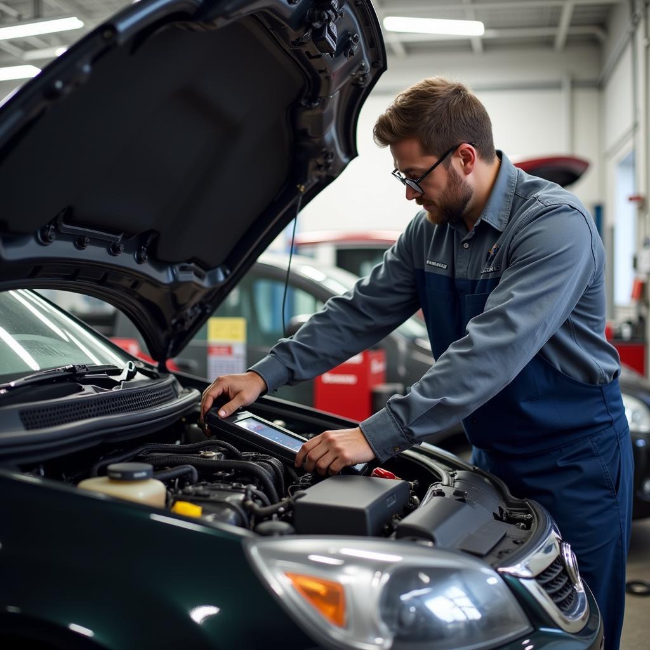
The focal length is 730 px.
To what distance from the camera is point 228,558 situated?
109 centimetres

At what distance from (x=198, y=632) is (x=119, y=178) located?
3.35 feet

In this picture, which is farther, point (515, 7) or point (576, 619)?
point (515, 7)

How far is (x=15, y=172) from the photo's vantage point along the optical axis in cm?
133

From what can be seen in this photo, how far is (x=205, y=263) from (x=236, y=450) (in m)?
0.64

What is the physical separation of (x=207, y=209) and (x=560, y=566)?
1.24m

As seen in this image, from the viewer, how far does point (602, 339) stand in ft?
6.01

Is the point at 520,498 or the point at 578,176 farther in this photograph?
the point at 578,176

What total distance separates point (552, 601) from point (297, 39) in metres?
1.22

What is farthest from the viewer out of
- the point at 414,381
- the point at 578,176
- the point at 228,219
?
the point at 578,176

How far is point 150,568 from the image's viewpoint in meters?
1.11

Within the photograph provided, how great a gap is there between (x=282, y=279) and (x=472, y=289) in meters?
2.40

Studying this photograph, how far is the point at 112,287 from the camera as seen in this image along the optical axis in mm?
1964

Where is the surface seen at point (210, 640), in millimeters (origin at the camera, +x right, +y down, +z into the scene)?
(-167, 458, 1062)

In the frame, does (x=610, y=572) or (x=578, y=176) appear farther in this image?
(x=578, y=176)

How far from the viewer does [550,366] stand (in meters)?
1.78

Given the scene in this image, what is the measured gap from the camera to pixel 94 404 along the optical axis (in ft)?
5.11

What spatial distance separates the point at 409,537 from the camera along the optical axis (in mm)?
1275

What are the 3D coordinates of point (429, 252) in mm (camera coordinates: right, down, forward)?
(291, -203, 2039)

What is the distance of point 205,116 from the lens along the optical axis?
1.71m

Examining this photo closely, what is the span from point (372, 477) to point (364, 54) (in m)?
0.98

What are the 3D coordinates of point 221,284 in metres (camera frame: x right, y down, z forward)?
(-0.31, -0.12, 2.19)

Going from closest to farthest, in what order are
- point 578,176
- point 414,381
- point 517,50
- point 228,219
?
1. point 228,219
2. point 414,381
3. point 578,176
4. point 517,50
